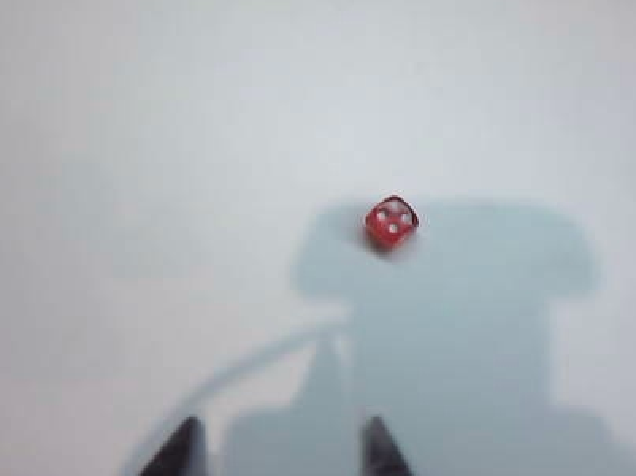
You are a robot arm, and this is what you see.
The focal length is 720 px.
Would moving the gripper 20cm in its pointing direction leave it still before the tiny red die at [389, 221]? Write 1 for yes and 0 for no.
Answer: 0
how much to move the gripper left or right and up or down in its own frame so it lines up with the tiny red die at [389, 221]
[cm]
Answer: Right 1.8cm, down 4.9cm
